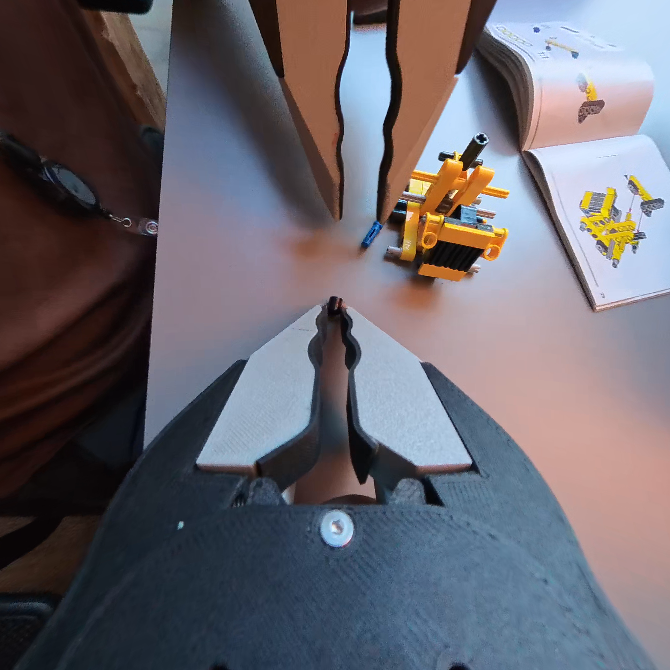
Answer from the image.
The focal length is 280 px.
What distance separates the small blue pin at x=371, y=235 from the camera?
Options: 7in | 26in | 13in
7in
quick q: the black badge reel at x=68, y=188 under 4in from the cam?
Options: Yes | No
No
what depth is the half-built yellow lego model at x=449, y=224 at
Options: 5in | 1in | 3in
5in
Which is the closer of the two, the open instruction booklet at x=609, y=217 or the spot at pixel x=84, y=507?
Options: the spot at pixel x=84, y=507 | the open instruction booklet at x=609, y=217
the open instruction booklet at x=609, y=217
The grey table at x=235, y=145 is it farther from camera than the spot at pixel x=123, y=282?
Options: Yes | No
No
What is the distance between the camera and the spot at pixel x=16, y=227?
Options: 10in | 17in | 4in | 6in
6in
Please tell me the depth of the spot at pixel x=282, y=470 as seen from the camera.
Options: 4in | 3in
3in
